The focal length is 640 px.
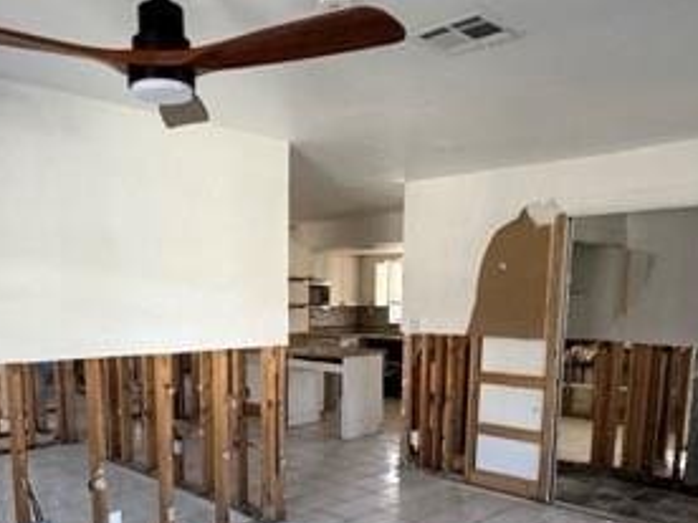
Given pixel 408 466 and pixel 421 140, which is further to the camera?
pixel 408 466

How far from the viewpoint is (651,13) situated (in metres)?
2.67

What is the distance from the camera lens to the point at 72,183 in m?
3.32

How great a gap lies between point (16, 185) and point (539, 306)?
12.4 feet

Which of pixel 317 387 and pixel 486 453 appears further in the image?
pixel 317 387

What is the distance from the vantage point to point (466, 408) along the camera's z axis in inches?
220

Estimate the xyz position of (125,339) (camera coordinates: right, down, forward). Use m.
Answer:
(-1.28, 0.46, 3.50)

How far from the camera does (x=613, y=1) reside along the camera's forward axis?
101 inches

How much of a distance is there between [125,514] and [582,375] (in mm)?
5837

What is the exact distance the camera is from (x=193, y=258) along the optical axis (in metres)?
3.88

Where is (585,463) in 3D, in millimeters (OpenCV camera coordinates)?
(2238, 1994, 6129)

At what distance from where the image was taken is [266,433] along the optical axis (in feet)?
13.8

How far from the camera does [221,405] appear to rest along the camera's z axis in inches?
161

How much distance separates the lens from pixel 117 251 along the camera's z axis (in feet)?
11.5

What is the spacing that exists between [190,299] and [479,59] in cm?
200

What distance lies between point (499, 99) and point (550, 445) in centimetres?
277

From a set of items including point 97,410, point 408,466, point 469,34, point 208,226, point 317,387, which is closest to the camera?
point 469,34

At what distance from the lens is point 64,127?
10.9ft

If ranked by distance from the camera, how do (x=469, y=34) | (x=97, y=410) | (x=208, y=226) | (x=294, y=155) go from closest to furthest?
(x=469, y=34), (x=97, y=410), (x=208, y=226), (x=294, y=155)

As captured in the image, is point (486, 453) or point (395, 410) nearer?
point (486, 453)

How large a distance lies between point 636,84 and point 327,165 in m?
2.35

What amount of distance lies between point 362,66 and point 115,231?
60.6 inches

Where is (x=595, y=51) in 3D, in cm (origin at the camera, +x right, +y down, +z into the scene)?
(99, -80, 302)
